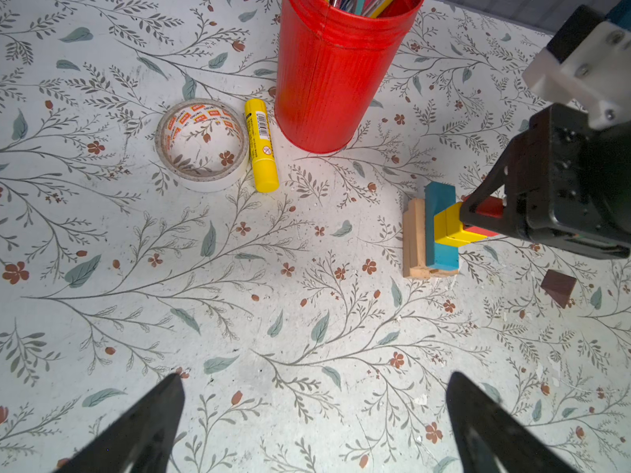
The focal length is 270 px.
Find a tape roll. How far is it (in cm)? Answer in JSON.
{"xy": [202, 135], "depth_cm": 30.1}
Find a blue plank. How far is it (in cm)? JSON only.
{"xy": [441, 255], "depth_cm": 27.6}
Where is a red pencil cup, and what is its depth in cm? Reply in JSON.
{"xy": [339, 48], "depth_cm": 20.2}
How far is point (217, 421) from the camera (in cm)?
23.7
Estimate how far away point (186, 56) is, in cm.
32.2
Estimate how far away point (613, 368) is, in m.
0.338
